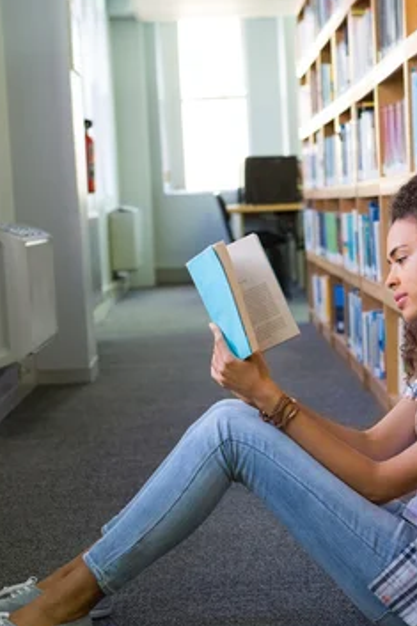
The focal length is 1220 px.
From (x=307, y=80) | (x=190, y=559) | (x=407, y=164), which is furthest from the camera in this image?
(x=307, y=80)

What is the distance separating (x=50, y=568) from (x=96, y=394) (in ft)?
8.09

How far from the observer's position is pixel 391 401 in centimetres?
403

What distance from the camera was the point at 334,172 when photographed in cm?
582

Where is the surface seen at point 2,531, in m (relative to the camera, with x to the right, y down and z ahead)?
(-0.49, 0.52, 2.90)

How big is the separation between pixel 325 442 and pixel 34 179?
3.65 metres

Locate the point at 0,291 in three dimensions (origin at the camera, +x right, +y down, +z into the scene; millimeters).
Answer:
(-695, -71, 4112)

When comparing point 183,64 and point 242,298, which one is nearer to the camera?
point 242,298

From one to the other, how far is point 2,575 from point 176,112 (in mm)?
9619

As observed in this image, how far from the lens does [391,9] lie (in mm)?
3777

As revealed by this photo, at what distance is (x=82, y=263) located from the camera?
214 inches

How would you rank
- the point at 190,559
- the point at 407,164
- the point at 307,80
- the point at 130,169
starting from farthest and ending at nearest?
1. the point at 130,169
2. the point at 307,80
3. the point at 407,164
4. the point at 190,559

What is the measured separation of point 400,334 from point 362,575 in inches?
91.2

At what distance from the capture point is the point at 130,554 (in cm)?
188

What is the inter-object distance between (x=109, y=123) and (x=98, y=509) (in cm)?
799

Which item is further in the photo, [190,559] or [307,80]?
[307,80]

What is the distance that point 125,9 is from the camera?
1094cm

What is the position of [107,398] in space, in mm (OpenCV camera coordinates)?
(-406, 342, 4901)

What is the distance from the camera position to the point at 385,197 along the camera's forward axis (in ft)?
13.6

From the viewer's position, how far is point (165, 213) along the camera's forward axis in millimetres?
11933

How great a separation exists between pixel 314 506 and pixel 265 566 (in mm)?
709

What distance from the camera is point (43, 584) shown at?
2.01 metres

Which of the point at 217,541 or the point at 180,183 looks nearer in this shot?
the point at 217,541
